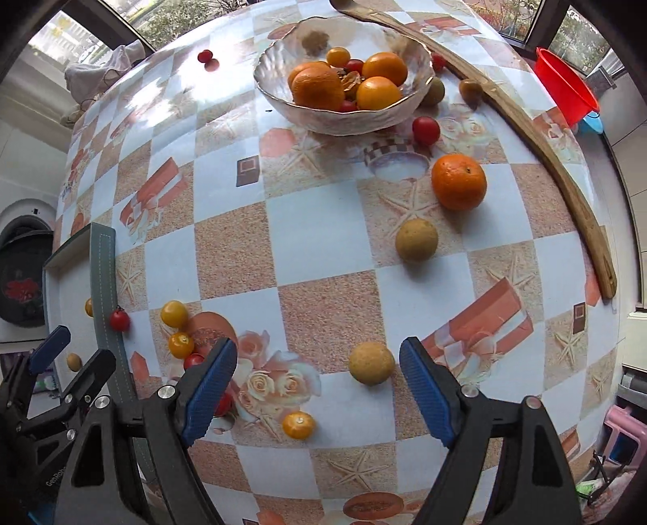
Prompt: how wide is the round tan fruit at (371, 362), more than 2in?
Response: No.

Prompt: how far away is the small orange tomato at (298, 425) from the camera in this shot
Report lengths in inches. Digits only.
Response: 5.6

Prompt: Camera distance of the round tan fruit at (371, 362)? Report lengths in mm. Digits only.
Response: 131

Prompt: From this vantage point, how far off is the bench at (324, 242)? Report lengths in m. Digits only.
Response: 0.164

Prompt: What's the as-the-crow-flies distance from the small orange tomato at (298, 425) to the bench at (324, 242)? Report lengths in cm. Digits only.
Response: 12.4

